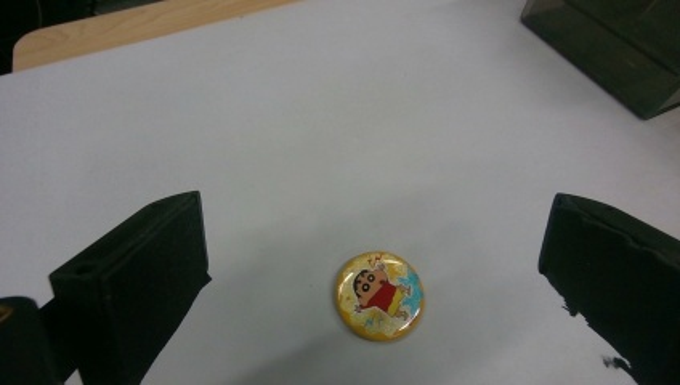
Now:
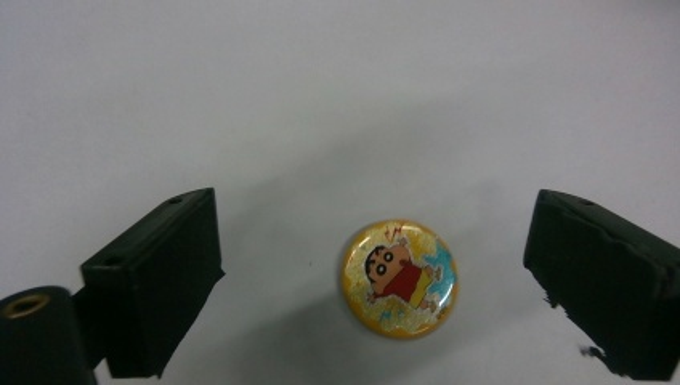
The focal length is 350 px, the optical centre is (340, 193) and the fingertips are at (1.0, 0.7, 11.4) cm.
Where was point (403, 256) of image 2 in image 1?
[382, 277]
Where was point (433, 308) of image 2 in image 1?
[406, 317]
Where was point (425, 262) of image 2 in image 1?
[399, 282]
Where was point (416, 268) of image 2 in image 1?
[392, 286]
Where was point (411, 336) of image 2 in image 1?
[389, 339]
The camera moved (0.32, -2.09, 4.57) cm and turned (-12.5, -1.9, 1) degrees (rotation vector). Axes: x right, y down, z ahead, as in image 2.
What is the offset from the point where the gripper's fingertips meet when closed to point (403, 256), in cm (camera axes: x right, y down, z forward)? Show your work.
Same point in image 1: (382, 277)
Lens distortion: small
Without the rotation = (382, 277) rotated by (12.5, 1.9, -1) degrees = (393, 198)
Parallax in y = 198 − 256 = -58 px
Pixels from centre = 198 − 193 = 5 px
Depth = (focal length × move down − pixels from centre × move ahead) / parallax = (350 × (-2.09) − 5 × 4.57) / (-58) = (-731.5 − 22.85) / (-58) = -754.35 / (-58) = 13.0 cm
Right of the camera = (x − centre x) × depth / focal length = (403 − 340) × 13.0 / 350 = 2.3 cm
Down from the camera = (y − centre y) × depth / focal length = (256 − 193) × 13.0 / 350 = 2.3 cm
From the fingertips = (right, down, depth) − fingertips = (2.3, 2.3, 13.0) − (1.0, 0.7, 11.4) = (1.3, 1.6, 1.6) cm
Is that point where the fingertips would close? no
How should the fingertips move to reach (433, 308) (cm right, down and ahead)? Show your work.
Same point in image 1: (406, 317)
Lens distortion: small
Without the rotation = (406, 317) rotated by (12.5, 1.9, -1) degrees = (416, 235)
Parallax in y = 235 − 308 = -73 px
Pixels from centre = 235 − 193 = 42 px
Depth = (focal length × move down − pixels from centre × move ahead) / parallax = (350 × (-2.09) − 42 × 4.57) / (-73) = (-731.5 − 191.94) / (-73) = -923.44 / (-73) = 12.6 cm
Right of the camera = (x − centre x) × depth / focal length = (433 − 340) × 12.6 / 350 = 3.3 cm
Down from the camera = (y − centre y) × depth / focal length = (308 − 193) × 12.6 / 350 = 4.1 cm
From the fingertips = (right, down, depth) − fingertips = (3.3, 4.1, 12.6) − (1.0, 0.7, 11.4) = (2.3, 3.4, 1.2) cm
Is that point where the fingertips would close? no
